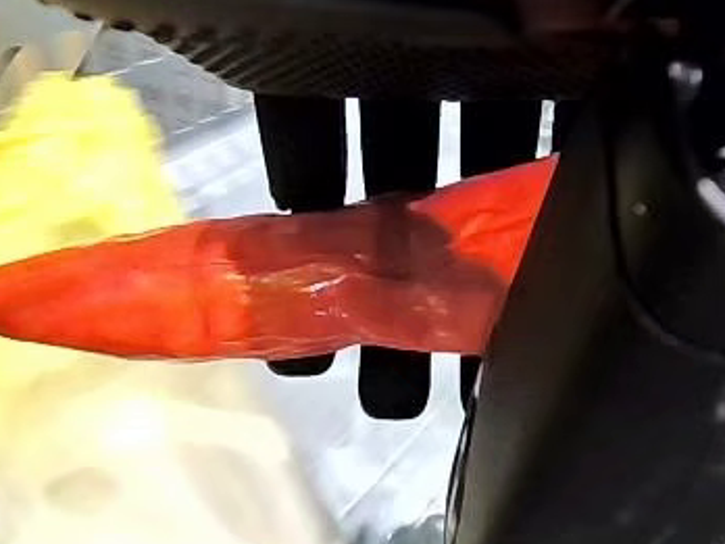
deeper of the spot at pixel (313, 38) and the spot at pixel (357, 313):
the spot at pixel (357, 313)
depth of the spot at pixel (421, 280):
10.6 cm
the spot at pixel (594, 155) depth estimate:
5.5 cm
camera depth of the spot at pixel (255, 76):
8.4 cm
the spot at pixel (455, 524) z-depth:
9.4 cm
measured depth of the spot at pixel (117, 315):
13.5 cm
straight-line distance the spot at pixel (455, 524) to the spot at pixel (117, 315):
8.0 cm
